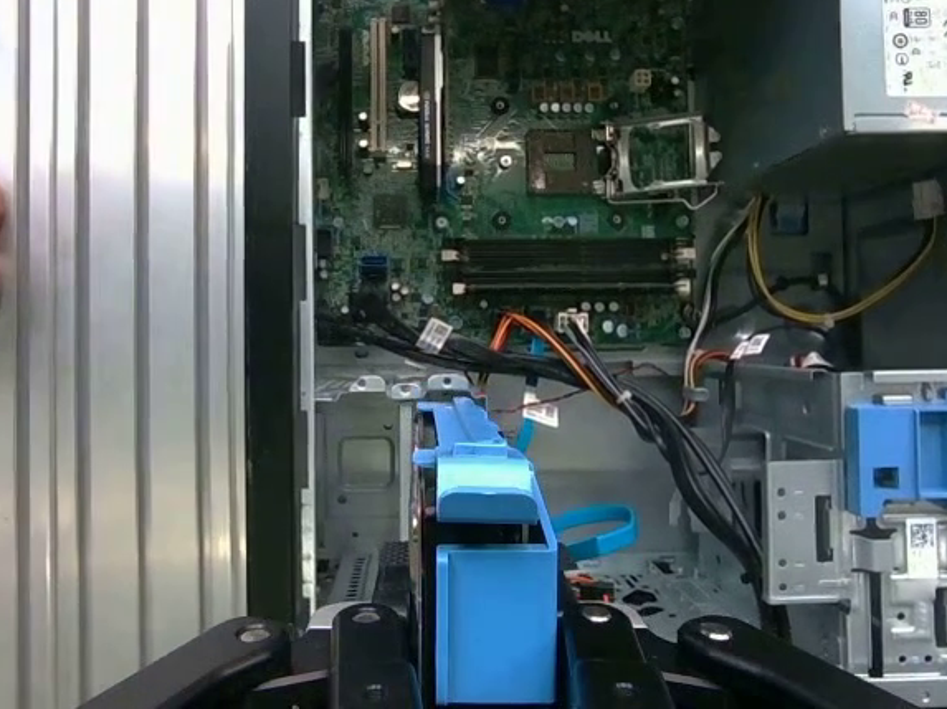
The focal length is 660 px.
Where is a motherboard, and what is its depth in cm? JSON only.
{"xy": [473, 93], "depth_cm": 42.5}
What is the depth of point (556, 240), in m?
0.416
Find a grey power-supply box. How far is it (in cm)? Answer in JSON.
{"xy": [825, 57], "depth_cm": 29.7}
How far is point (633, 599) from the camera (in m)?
0.386
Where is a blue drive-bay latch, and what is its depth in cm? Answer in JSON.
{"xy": [494, 589], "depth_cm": 11.2}
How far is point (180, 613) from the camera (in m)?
0.431
